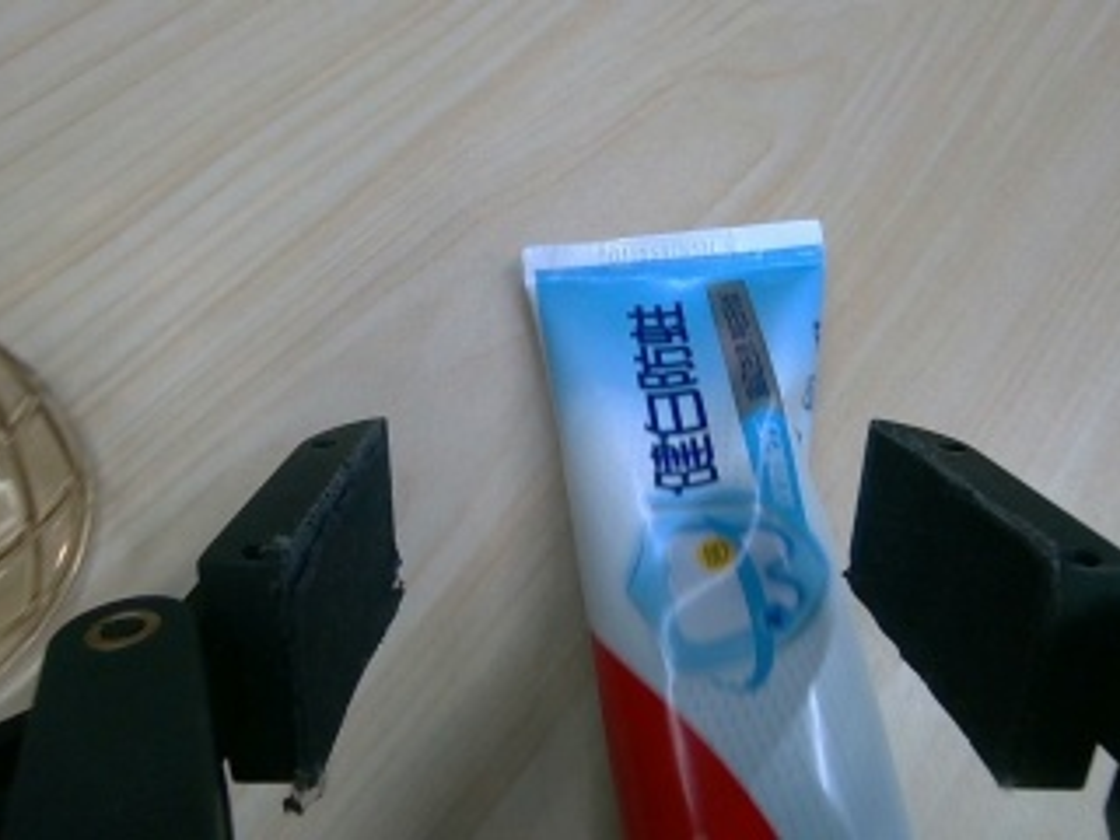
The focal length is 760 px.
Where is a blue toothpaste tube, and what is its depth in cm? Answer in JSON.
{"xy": [680, 313], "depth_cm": 14.1}
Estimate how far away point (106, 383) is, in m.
0.143
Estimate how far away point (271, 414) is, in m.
0.143
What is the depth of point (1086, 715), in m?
0.069
